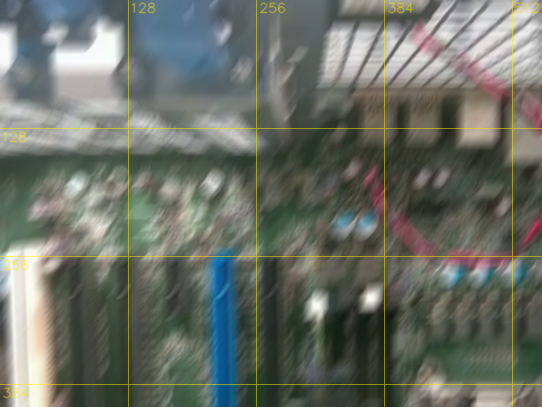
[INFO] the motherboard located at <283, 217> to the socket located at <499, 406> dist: 12 cm
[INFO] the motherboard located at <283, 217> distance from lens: 19 cm
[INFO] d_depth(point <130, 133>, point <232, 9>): 6 cm
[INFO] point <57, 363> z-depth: 20 cm
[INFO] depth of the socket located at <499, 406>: 18 cm
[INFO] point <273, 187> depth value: 19 cm
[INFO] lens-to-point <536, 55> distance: 11 cm
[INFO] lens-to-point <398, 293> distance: 17 cm
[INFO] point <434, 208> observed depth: 18 cm
